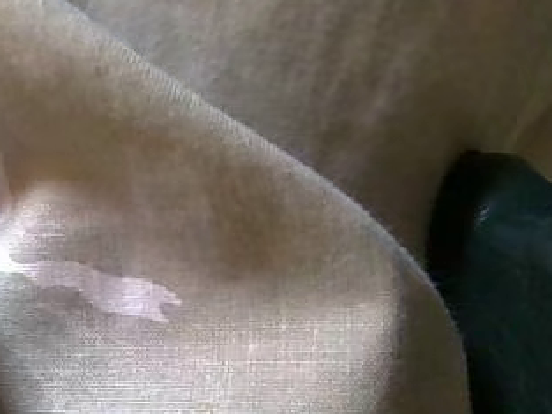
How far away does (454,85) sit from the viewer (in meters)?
0.086

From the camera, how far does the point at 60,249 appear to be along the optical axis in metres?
0.077

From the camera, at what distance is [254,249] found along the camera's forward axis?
0.076 meters

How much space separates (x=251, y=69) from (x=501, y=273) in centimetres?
3.4

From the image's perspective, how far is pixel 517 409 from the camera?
0.074m

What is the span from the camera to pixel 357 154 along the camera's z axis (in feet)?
0.271

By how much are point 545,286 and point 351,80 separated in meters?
0.030

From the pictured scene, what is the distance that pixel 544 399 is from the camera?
0.233ft

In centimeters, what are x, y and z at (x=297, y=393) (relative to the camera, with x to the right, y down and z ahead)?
(0.2, 1.9, 7.3)

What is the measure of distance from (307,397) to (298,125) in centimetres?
2.9

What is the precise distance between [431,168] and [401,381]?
2.6cm

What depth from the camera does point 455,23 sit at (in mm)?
85

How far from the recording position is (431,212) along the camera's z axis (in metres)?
0.089

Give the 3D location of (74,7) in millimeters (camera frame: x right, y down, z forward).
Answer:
(-22, -21, 77)

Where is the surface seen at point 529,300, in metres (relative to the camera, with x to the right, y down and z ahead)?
(0.025, 0.009, 0.073)

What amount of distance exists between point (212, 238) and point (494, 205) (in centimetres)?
3.0

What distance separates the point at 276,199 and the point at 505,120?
3.5 cm

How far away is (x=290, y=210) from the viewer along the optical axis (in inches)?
2.95

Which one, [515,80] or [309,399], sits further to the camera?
[515,80]
